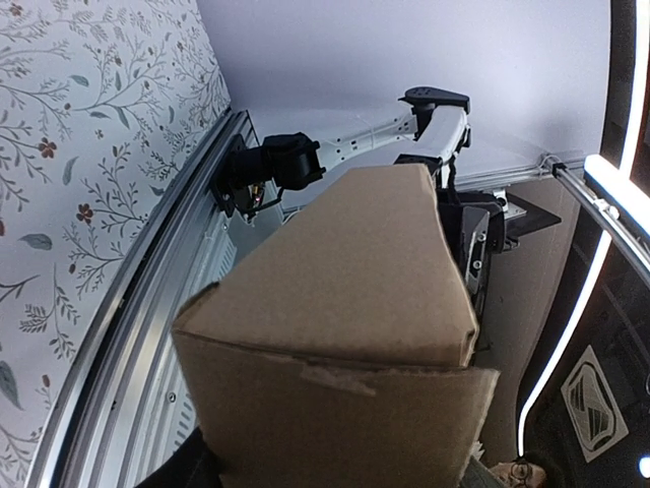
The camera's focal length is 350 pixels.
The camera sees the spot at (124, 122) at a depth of 30 centimeters.
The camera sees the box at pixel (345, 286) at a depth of 7 centimeters.
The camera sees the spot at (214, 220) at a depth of 49 centimeters.
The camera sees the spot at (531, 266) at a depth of 317 centimeters.
